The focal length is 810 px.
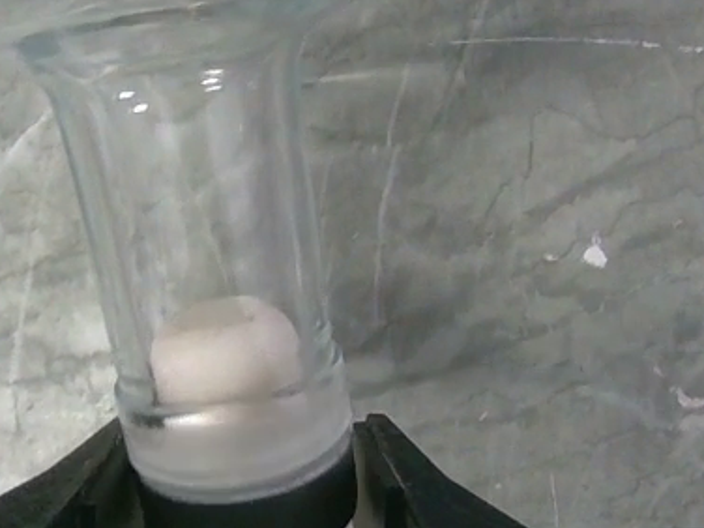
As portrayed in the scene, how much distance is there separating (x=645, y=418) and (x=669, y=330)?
19 millimetres

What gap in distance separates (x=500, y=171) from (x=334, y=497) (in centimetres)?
6.7

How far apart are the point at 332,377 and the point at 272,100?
0.05 meters

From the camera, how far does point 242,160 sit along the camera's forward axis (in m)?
0.13

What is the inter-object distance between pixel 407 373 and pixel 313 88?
0.193 ft

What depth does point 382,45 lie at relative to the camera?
5.86 inches

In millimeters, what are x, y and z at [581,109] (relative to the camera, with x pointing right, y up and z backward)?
(40, 27, -149)

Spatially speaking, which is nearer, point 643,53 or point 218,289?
point 218,289

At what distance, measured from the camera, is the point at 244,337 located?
118 millimetres

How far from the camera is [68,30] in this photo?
13.4 centimetres

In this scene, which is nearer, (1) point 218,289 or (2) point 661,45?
(1) point 218,289

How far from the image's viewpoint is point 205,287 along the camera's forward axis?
0.12 m

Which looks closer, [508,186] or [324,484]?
[324,484]

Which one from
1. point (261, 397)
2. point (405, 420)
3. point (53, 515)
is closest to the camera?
point (53, 515)

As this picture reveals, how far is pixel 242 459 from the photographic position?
11.6 centimetres

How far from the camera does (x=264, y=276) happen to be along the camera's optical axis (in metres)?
0.13

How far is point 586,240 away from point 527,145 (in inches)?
0.84

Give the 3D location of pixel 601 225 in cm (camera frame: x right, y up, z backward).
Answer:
(4.6, 0.7, -15.5)

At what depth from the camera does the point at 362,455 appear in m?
0.13

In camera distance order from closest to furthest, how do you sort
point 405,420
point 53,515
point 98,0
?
point 53,515 < point 98,0 < point 405,420

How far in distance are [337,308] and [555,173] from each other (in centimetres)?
4.8

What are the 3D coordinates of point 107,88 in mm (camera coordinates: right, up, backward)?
(-37, 27, -124)

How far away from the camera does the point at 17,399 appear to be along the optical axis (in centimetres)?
17.3
